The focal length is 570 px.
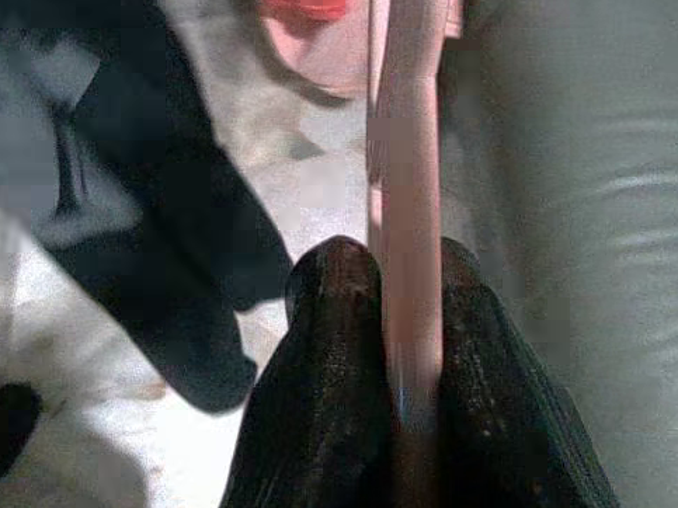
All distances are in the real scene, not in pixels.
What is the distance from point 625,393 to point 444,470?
35.8cm

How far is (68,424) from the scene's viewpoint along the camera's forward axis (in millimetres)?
682

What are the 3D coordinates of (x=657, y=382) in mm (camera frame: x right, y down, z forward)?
(201, 81, 362)

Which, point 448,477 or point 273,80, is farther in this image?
point 273,80

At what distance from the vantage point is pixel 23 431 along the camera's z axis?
66.1cm

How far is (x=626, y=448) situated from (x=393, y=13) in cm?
37.6

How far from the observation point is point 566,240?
16.47 inches

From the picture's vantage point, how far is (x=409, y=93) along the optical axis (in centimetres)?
6.7

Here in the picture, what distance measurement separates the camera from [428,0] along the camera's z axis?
0.065 metres

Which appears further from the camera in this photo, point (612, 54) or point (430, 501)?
point (612, 54)

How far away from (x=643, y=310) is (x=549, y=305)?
65 mm

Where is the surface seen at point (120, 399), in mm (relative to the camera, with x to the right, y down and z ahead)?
(-263, 173, 696)

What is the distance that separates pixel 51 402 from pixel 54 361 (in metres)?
0.049

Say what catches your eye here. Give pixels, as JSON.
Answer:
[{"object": "hanger", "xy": [404, 104]}]

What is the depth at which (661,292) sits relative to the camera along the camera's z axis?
37.8cm

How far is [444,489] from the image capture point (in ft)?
0.211

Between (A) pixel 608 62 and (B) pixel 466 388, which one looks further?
(A) pixel 608 62

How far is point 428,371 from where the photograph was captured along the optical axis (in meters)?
0.065
